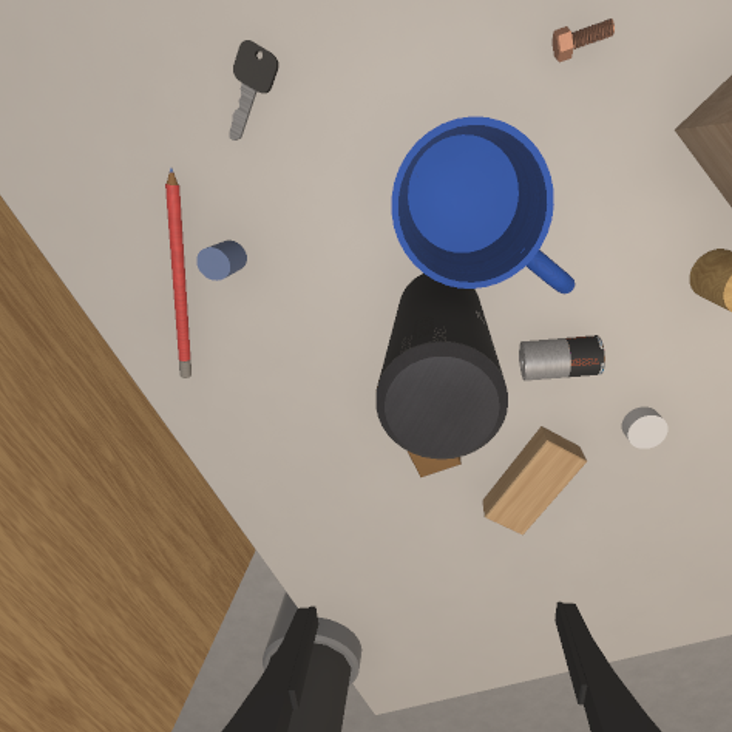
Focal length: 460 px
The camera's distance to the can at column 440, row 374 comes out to 0.173 m.
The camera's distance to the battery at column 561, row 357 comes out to 0.289 m.
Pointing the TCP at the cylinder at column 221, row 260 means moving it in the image up.
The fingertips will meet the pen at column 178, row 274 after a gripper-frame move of 0.158 m to the left, 0.030 m up and 0.214 m forward.
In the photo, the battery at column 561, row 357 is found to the right of the gripper.
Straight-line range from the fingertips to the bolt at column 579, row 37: 0.268 m.
